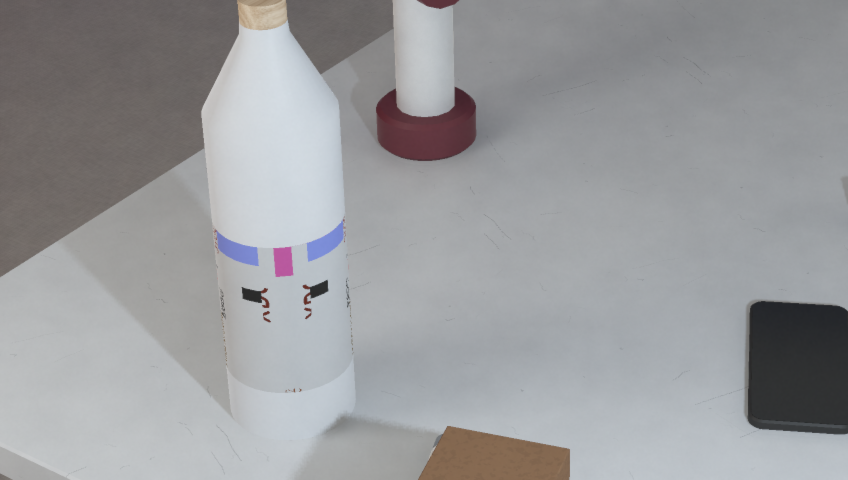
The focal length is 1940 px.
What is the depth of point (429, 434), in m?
1.329
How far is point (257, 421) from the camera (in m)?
1.326
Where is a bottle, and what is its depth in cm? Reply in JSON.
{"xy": [279, 232], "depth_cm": 124.0}
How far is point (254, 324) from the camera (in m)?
1.281
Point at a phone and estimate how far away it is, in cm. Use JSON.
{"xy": [798, 367], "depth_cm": 136.9}
